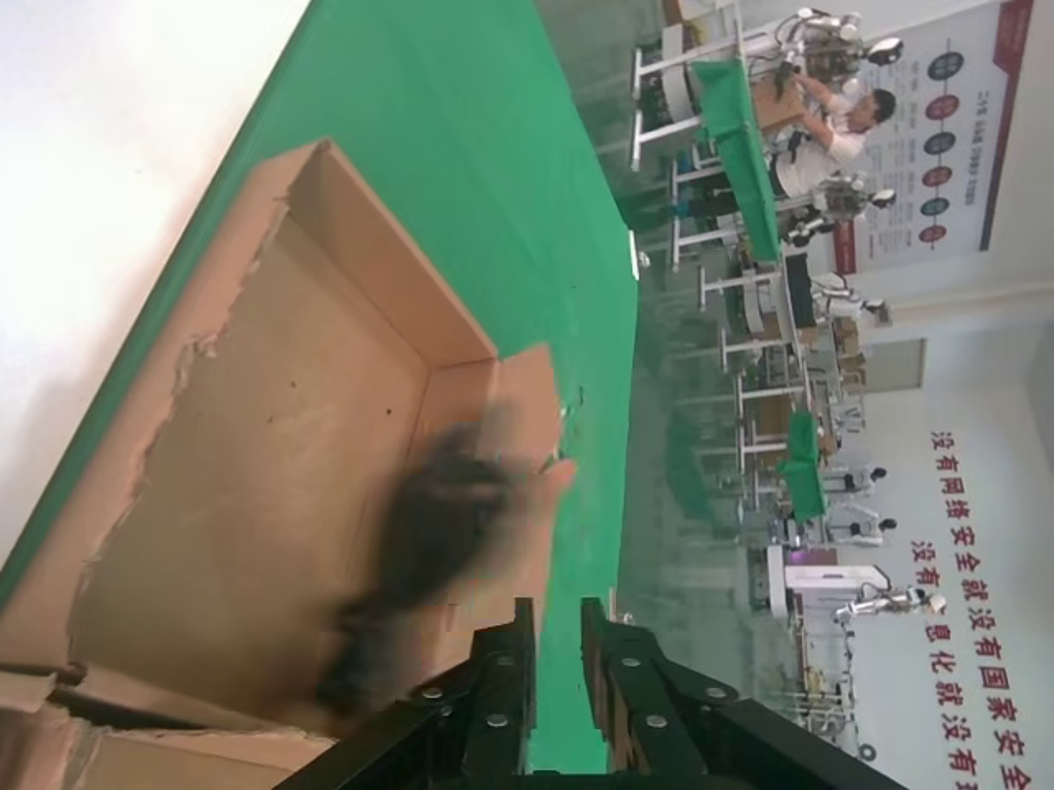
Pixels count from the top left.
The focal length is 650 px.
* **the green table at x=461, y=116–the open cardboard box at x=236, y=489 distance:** 36.6 cm.
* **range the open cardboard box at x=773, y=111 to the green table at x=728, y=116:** 51.0 cm.
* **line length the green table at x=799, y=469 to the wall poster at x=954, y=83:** 300.7 cm.
